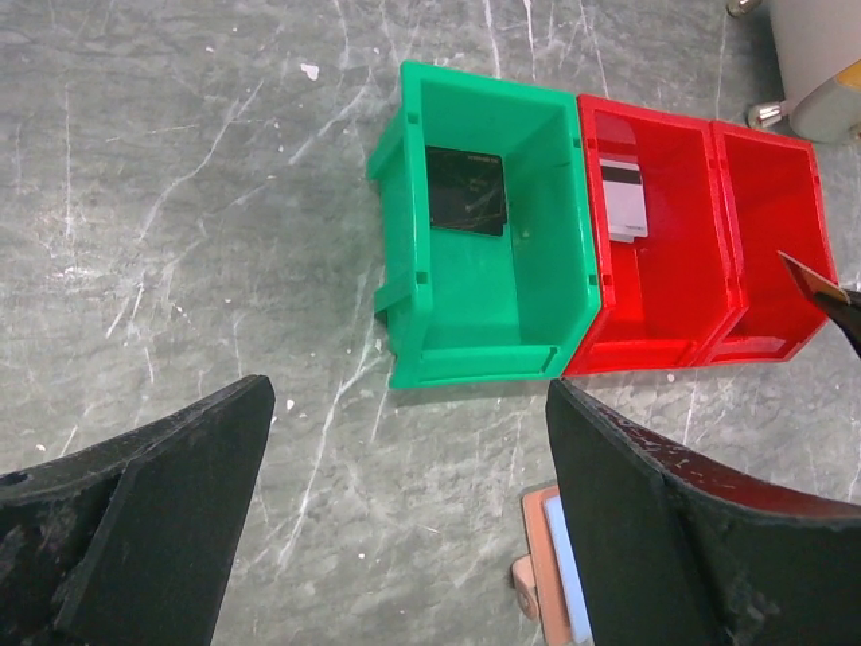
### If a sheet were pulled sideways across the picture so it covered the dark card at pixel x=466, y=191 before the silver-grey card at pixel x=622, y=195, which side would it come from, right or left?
left

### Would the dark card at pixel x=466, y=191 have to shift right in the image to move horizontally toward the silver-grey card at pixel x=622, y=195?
yes

